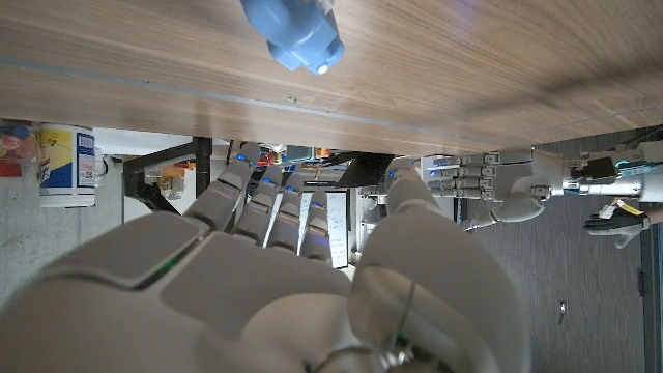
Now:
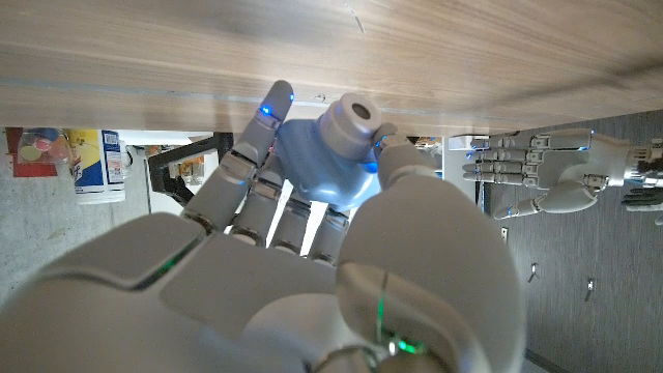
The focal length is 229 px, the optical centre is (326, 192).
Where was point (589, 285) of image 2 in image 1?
[562, 308]
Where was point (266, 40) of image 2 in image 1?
[233, 31]
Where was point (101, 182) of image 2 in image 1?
[69, 185]
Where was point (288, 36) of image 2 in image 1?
[253, 28]
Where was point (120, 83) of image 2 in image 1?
[96, 68]
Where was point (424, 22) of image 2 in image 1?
[368, 22]
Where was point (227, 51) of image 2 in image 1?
[198, 39]
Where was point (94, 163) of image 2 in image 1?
[65, 164]
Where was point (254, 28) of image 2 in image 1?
[221, 16]
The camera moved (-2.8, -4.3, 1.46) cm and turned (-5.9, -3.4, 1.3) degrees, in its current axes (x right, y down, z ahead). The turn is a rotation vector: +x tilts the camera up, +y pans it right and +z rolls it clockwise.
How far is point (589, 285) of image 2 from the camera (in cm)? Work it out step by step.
Same point in image 1: (562, 308)
Lens distortion: small, but non-square pixels can throw off triangulation
Estimated depth: about 150.6 cm
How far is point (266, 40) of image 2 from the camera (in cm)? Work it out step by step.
Same point in image 1: (233, 31)
Lens distortion: small, but non-square pixels can throw off triangulation
Estimated depth: about 18.6 cm
